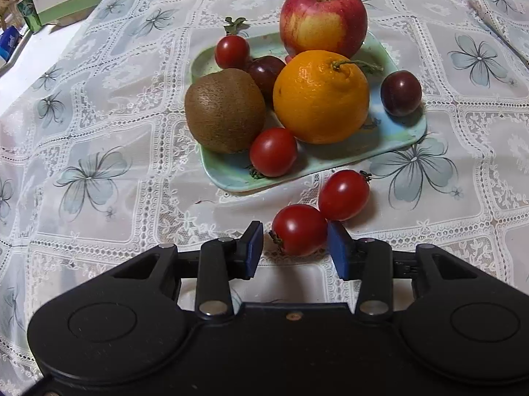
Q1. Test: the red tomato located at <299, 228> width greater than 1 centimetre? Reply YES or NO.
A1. YES

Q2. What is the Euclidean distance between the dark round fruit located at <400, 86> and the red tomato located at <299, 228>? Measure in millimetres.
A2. 143 millimetres

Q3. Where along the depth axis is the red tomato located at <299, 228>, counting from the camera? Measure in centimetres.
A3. 14.4 centimetres

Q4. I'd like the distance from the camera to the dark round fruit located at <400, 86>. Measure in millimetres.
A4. 205 millimetres

